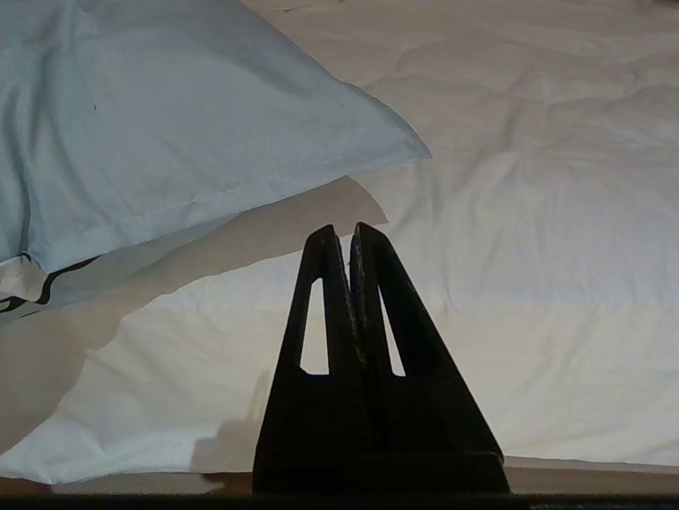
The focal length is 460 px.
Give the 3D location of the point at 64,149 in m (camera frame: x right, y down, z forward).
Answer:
(-0.141, -0.054, 0.225)

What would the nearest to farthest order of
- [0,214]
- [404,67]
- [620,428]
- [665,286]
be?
1. [0,214]
2. [665,286]
3. [620,428]
4. [404,67]

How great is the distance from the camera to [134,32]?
0.239 metres

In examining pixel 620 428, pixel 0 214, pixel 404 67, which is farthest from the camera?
pixel 404 67

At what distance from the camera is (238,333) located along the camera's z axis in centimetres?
35.0

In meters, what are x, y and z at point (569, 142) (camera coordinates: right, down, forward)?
(0.218, -0.108, 0.444)

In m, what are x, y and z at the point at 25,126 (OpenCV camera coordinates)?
(-0.157, -0.064, 0.218)

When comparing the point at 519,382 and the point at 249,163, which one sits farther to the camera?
the point at 519,382

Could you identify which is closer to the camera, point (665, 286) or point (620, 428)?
point (665, 286)

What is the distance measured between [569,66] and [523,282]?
0.375 m

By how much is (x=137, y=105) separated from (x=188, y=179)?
0.046m

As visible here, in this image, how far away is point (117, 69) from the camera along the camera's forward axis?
0.234m

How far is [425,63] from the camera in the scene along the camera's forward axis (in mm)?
578

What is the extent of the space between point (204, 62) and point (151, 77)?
0.029m

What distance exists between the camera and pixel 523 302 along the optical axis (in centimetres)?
34.7

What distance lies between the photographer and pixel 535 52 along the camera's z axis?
0.608 m

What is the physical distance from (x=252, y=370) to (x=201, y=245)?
0.112 m

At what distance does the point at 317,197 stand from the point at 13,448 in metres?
0.418

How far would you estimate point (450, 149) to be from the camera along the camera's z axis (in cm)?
42.9

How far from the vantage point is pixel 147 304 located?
0.338 m

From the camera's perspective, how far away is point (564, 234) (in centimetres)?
36.8

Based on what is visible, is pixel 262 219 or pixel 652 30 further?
pixel 652 30

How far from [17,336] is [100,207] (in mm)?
212
